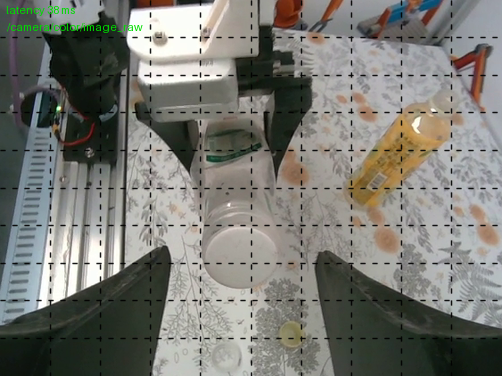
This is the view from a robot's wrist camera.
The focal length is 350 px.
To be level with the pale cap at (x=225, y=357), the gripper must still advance 5.2 cm.
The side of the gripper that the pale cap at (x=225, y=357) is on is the left.
